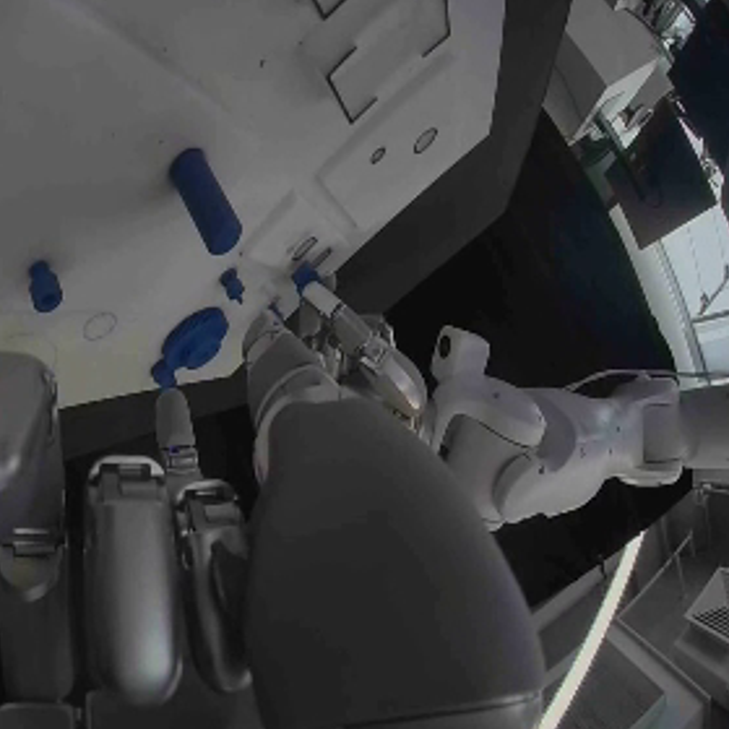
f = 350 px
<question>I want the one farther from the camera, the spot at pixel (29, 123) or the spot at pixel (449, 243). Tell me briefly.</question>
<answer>Farther: the spot at pixel (449, 243)</answer>
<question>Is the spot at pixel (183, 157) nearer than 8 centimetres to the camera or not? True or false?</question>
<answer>False.</answer>
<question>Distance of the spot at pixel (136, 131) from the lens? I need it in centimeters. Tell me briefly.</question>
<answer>10.3 centimetres, roughly.</answer>
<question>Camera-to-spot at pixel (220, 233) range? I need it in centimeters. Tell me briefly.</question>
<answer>Around 12.6 centimetres.</answer>
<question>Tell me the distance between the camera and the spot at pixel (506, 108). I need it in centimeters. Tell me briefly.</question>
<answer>32.3 centimetres, roughly.</answer>
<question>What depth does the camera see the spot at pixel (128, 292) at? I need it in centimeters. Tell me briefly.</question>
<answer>The depth is 16.7 centimetres.</answer>
